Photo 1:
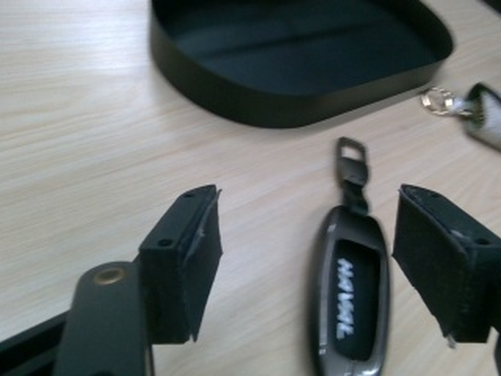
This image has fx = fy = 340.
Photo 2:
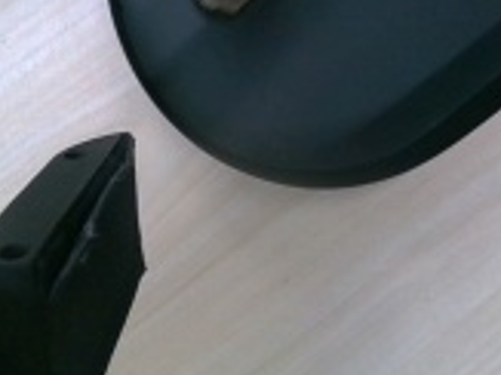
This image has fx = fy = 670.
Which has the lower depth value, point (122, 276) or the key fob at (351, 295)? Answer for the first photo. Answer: point (122, 276)
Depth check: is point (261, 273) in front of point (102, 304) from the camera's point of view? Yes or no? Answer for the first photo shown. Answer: No.
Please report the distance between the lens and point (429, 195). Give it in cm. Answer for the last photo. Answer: It's 26.7 cm away.
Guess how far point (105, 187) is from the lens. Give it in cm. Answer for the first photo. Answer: The camera is 17.0 cm from point (105, 187).
